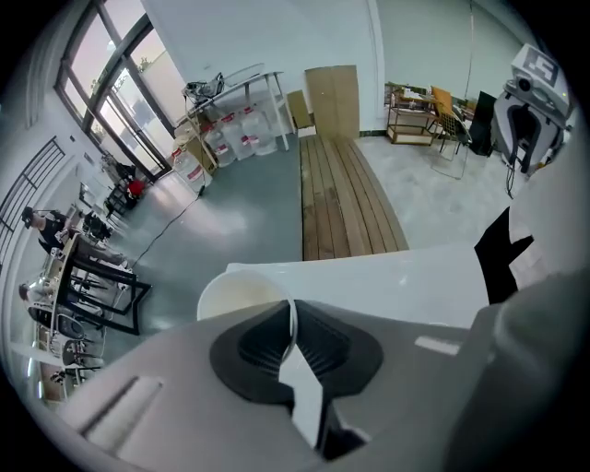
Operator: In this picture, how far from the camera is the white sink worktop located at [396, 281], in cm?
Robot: 15.0 centimeters
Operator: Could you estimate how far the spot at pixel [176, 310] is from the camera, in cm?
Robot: 73.0 centimeters
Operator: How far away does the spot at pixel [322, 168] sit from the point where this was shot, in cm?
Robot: 120.3 centimeters
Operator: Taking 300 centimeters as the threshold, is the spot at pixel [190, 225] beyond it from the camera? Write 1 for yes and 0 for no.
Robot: 0
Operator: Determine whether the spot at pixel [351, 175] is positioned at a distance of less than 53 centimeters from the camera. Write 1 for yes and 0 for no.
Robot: 0
